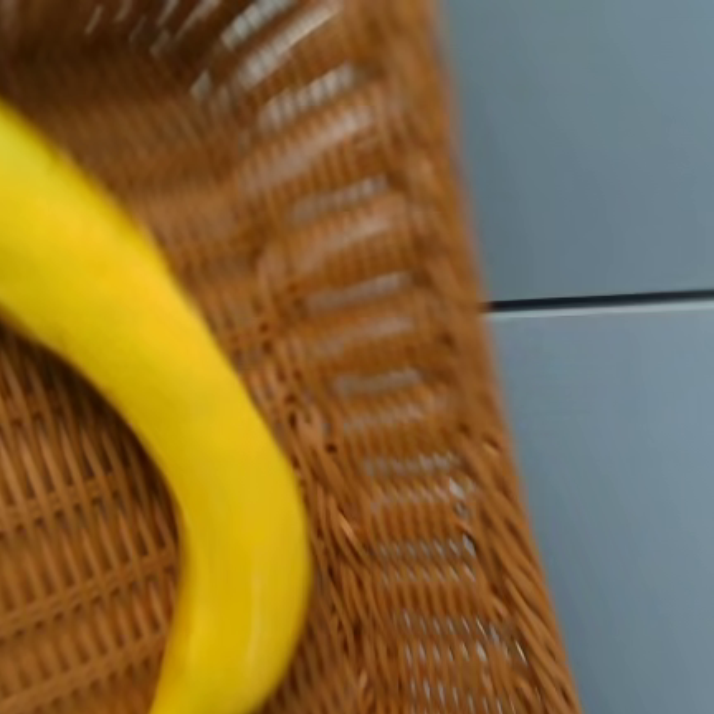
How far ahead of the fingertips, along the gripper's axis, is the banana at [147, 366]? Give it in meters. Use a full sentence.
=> Only counting the approach direction, the banana at [147, 366] is forward of the fingertip plane by 0.130m.
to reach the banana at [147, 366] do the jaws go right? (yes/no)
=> No
